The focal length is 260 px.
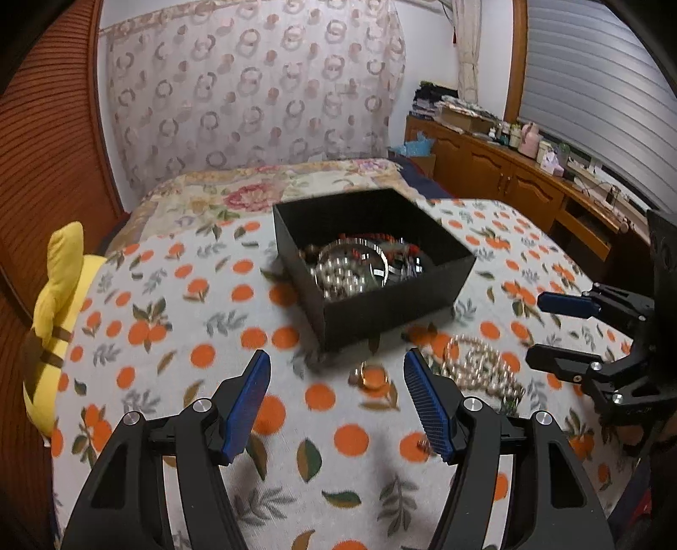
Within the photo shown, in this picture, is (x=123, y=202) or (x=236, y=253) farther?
(x=123, y=202)

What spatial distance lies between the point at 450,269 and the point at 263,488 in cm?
18.7

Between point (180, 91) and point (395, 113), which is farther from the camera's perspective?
point (395, 113)

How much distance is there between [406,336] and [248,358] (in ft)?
0.394

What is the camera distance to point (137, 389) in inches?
5.56

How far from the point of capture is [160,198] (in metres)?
0.908

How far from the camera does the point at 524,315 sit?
0.215 metres

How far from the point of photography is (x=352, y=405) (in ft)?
0.507

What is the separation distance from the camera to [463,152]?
4.706ft

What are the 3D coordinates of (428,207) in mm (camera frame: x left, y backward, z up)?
(-135, -358, 120)

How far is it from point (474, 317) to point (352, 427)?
14.5cm

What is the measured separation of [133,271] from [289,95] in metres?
1.899

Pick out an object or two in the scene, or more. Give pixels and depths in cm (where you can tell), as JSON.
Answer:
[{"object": "black open box", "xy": [398, 311], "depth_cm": 18.2}, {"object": "small earring", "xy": [423, 444]}, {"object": "gold ring", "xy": [372, 374]}, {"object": "yellow plush toy", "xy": [55, 321]}, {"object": "floral cover", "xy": [262, 186], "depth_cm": 106.6}]

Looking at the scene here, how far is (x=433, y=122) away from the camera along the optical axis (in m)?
1.630

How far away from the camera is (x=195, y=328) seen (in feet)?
0.617

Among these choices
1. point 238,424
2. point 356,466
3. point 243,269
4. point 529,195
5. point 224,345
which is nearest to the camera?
point 238,424

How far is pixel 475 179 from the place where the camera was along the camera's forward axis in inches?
55.40

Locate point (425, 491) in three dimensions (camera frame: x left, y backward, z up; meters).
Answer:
(-0.052, -0.113, -0.120)
